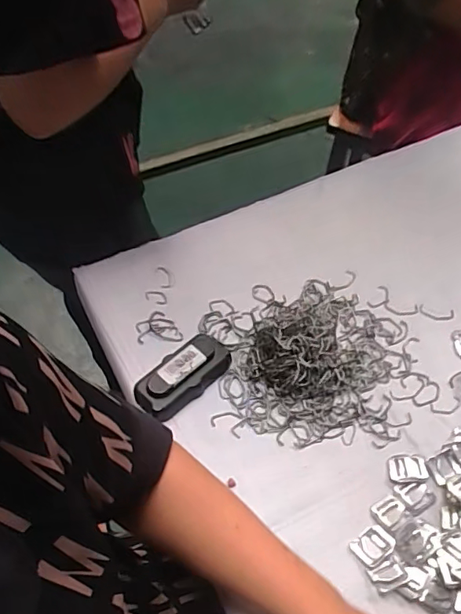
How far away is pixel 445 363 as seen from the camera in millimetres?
555

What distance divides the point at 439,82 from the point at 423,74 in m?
0.030

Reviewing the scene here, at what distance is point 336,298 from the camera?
615 millimetres

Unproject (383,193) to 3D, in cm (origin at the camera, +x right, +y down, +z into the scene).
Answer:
(20.0, -13.1, 71.9)

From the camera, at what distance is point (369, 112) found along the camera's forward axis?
43.93 inches

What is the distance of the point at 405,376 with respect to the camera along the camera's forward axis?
547 mm

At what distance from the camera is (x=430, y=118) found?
3.408ft

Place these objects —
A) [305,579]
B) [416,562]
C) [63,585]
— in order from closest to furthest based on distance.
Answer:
[63,585]
[305,579]
[416,562]

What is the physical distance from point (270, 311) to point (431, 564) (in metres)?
0.320

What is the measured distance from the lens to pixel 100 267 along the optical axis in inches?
25.78

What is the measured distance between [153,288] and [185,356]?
0.408 feet

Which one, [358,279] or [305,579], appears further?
[358,279]

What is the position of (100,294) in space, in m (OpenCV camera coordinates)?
(-0.150, -0.005, 0.623)

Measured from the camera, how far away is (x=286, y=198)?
2.362 ft

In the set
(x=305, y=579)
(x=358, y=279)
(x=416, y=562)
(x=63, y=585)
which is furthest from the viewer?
(x=358, y=279)

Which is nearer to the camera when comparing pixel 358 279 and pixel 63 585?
pixel 63 585

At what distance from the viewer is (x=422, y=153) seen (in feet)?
2.533

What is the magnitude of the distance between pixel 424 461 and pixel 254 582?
234 millimetres

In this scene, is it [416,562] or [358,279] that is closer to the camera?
[416,562]

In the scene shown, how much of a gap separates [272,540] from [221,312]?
11.71 inches

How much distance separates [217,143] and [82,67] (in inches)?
45.16

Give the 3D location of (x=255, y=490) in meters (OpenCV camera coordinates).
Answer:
(0.025, 0.179, 0.464)

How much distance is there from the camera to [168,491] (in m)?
0.349
